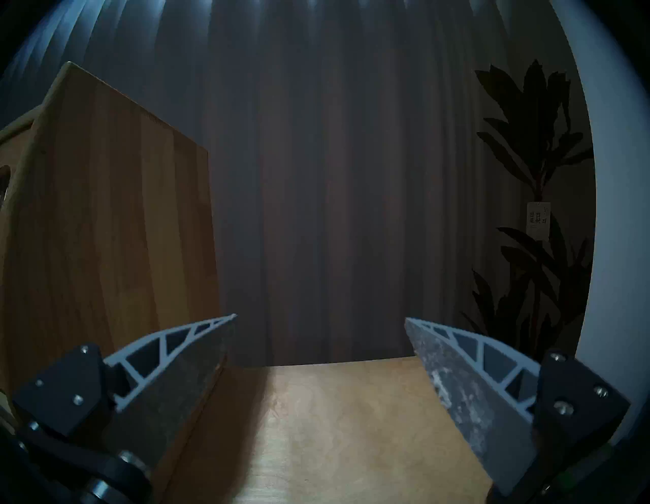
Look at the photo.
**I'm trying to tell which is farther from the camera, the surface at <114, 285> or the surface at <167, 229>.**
surface at <167, 229>

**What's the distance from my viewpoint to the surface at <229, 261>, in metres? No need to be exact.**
0.94

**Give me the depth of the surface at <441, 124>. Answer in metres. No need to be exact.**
0.93

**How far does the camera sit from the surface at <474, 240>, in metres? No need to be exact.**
0.98

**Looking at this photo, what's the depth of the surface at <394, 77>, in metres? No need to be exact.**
0.90

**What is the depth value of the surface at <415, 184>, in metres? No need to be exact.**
0.94

